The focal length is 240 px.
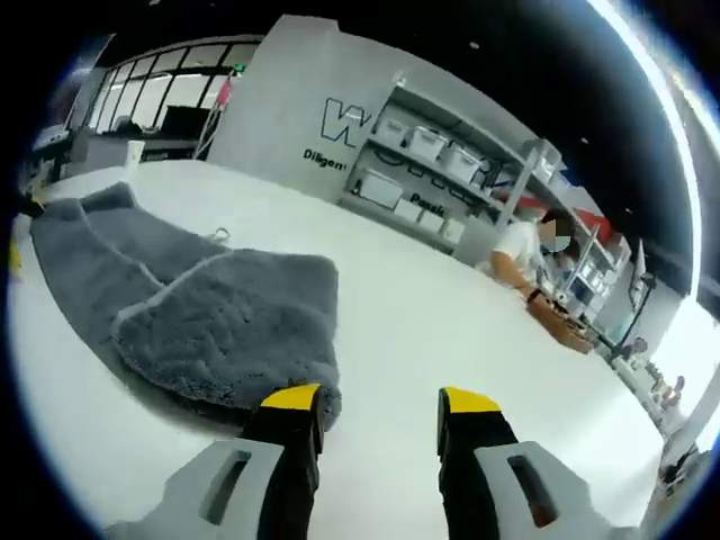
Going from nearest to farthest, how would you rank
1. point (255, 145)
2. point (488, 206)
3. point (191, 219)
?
1. point (191, 219)
2. point (255, 145)
3. point (488, 206)

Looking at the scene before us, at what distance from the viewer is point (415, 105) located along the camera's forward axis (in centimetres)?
183.7

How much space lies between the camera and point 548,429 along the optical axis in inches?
8.25

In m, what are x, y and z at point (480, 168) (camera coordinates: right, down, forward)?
(1.305, -1.338, 2.417)

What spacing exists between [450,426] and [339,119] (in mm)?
2771

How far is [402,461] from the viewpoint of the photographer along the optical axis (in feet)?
0.444

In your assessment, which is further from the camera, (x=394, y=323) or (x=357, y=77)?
(x=357, y=77)

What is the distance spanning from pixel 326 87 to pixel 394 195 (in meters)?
1.503

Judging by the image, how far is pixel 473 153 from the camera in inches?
91.23

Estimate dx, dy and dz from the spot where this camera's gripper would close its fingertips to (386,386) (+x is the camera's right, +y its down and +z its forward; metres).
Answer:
(0.002, 0.043, 0.077)

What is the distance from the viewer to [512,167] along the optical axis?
7.073 feet

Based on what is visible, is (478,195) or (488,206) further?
(488,206)

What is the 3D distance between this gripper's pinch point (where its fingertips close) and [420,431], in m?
0.087

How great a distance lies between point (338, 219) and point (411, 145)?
149.9cm

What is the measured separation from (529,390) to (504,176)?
9.636ft

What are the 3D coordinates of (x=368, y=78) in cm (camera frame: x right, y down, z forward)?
(-3.7, -224.3, 194.5)

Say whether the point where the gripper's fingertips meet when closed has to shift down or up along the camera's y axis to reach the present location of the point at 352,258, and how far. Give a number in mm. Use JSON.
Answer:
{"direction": "up", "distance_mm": 98}

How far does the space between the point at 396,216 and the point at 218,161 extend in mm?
2117

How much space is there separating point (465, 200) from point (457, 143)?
0.697 metres

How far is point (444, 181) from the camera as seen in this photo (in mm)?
2475

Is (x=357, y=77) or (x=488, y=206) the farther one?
(x=488, y=206)

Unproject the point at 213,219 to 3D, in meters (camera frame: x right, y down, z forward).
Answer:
(-0.279, -0.106, 0.344)

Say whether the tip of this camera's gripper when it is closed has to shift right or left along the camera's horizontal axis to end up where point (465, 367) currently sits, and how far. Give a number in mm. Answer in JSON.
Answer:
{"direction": "right", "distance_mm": 113}

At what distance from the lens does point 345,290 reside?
338 mm

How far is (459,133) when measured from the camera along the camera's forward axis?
6.810ft

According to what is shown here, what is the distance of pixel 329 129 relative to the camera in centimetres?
219.1

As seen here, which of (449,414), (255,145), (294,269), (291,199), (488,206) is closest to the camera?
(449,414)
